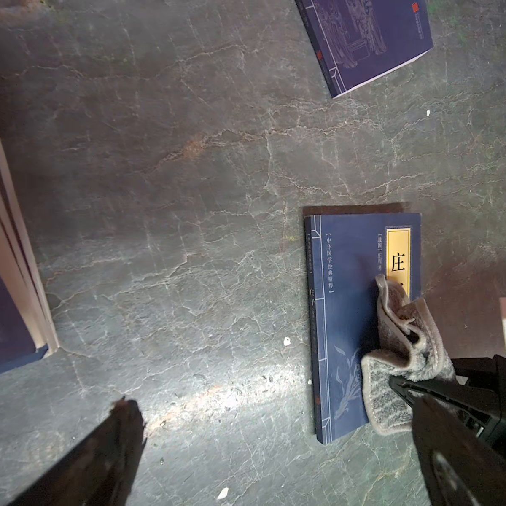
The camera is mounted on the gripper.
### What lateral offset separates the grey knitted cloth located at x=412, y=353 from the gripper's fingertips?
4.3 in to the right

### What lateral offset separates the book located at x=370, y=37 from the gripper's fingertips?
3.5 in to the right

### How much further along its pointing direction must the tool tip go to reach the level of the grey knitted cloth?
4.2 in

### Along the gripper's forward direction, how far do the fingertips have left to the book located at x=370, y=37?
10.4 in

